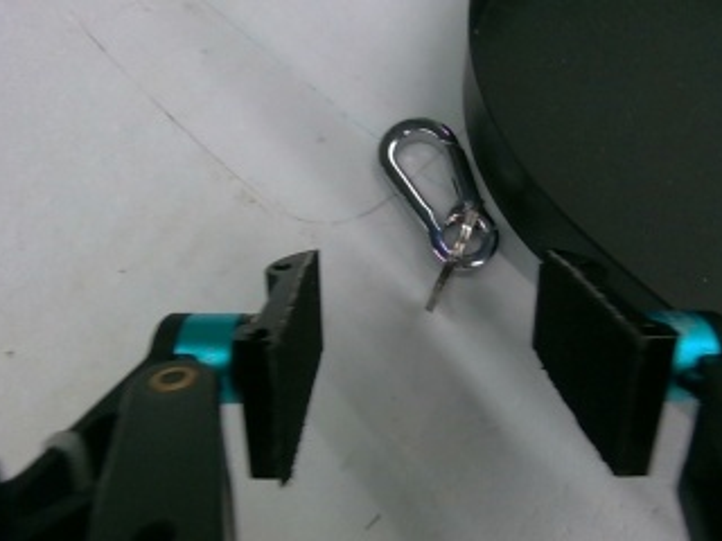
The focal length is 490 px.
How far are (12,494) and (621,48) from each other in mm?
173

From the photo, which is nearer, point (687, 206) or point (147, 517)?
point (147, 517)

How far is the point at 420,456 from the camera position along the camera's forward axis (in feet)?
0.402

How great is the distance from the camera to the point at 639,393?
67 mm

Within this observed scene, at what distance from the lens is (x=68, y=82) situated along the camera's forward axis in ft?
0.538

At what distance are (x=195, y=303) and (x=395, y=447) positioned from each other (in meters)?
0.068

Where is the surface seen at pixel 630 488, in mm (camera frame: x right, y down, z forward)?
(65, 53, 115)

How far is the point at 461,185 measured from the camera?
13.6cm

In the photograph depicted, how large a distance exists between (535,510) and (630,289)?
63 millimetres

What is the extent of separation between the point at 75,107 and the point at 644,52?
0.179 metres

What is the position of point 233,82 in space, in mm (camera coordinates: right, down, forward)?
(-40, -60, 157)

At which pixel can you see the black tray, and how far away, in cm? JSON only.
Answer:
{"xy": [693, 125], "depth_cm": 13.5}

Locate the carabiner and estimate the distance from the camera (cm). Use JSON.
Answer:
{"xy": [432, 204], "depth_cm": 13.9}

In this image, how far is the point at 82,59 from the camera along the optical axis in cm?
16.6

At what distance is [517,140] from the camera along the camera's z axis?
0.459ft

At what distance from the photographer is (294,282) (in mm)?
86

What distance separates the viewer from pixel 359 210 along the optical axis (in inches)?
5.56

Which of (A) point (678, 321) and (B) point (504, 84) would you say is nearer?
(A) point (678, 321)

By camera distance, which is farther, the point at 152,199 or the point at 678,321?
the point at 152,199
